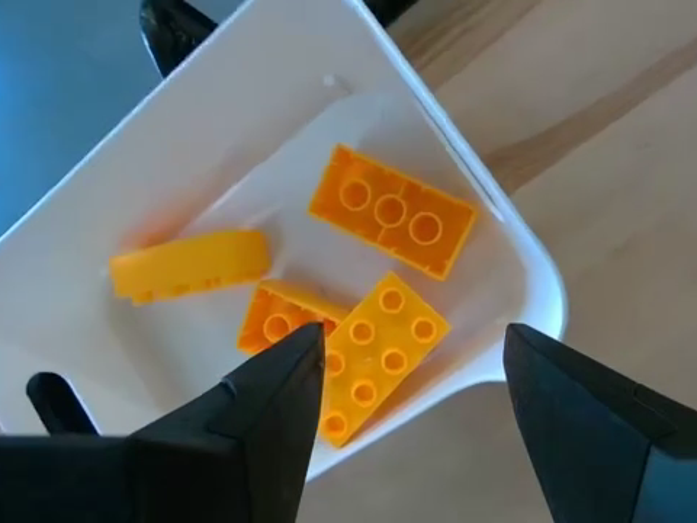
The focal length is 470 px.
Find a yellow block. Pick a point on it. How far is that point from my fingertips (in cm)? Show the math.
Where the fingertips would meet: pixel (423, 348), depth ≈ 11.0 cm
Yellow block: pixel (206, 262), depth ≈ 20.4 cm
Forward = object depth - fingertip depth = 20.4 - 11.0 = 9.4 cm
Right of the fingertips ≈ -8.5 cm
Down from the fingertips ≈ -2.1 cm
Total distance = √(forward² + right² + down²) = √(9.4² + (-8.5)² + (-2.1)²) = 12.8 cm
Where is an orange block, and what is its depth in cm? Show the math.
Location: (373, 202)
Opposite edges: (323, 180), (462, 246)
Apparent span = √((462 - 323)² + (246 - 180)²) = 154 px
Actual span ≈ 6.3 cm
Distance from the camera = focal length × actual span / apparent span = 470 × 6.3 / 154 = 19.2 cm
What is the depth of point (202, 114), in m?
0.174
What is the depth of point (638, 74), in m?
0.188
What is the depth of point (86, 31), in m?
1.254
